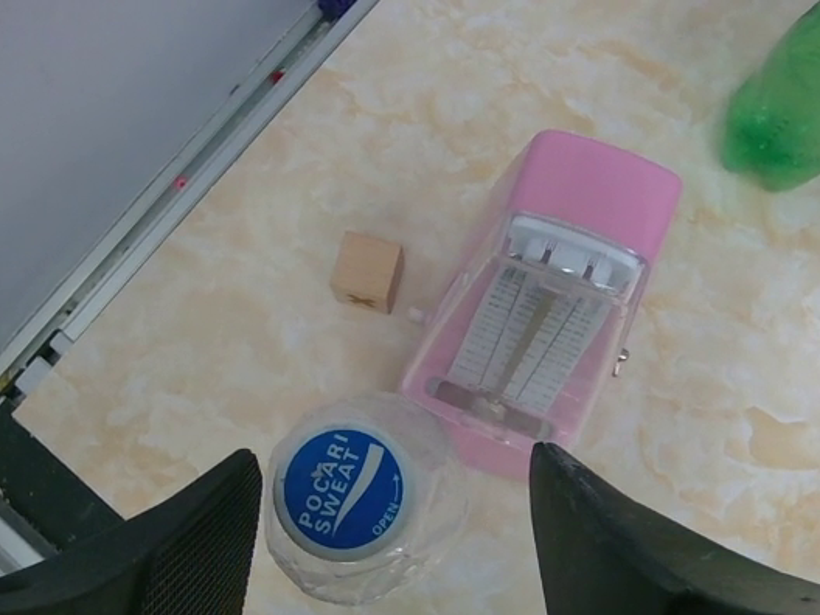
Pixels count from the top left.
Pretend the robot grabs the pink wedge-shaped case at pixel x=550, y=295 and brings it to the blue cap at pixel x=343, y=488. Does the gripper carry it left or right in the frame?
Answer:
left
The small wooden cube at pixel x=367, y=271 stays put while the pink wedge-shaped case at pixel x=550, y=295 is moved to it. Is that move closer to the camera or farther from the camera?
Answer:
farther
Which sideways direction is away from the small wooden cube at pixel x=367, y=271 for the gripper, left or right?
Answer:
right
